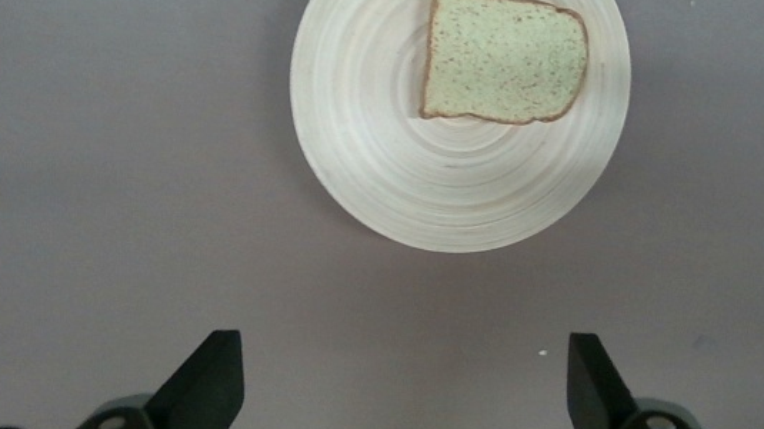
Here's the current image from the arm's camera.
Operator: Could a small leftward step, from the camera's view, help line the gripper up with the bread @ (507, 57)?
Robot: No
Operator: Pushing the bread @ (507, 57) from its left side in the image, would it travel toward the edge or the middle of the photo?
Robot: The edge
